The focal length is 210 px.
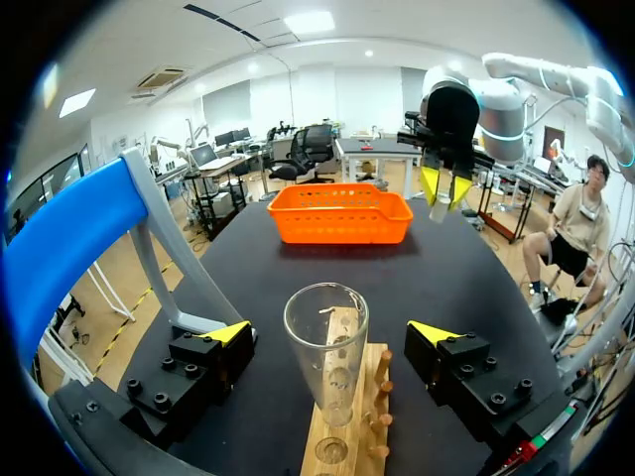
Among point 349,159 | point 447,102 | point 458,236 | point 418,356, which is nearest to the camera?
point 418,356

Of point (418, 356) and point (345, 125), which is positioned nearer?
point (418, 356)

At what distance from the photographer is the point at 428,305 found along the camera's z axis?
292mm

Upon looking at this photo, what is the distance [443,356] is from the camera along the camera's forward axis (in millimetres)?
62

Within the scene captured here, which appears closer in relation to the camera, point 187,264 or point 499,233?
point 187,264

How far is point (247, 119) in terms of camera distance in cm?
446.7

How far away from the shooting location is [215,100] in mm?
4095

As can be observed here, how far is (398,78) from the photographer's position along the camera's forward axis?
356.9 cm

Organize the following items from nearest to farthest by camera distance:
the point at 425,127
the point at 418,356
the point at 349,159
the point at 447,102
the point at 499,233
the point at 418,356, the point at 447,102, the point at 425,127, the point at 349,159, the point at 499,233

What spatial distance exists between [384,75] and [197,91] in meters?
4.656

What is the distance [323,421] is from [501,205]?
3.661 m

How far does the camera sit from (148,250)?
191 mm

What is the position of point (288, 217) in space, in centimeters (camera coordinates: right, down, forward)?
(-7.8, -6.0, 40.9)

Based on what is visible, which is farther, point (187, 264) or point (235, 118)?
point (235, 118)

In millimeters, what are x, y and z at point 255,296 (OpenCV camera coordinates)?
(-120, 81, 332)

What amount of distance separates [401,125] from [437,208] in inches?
208.42

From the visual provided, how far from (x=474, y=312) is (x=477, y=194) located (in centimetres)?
355.8

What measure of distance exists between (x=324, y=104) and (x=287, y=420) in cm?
526.5

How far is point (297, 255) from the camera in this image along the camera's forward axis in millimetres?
421

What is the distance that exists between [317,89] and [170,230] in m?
5.208

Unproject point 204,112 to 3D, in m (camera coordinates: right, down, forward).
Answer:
(-3.468, -3.832, 4.278)

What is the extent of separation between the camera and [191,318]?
27.0 centimetres

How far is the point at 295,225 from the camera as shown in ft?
1.384
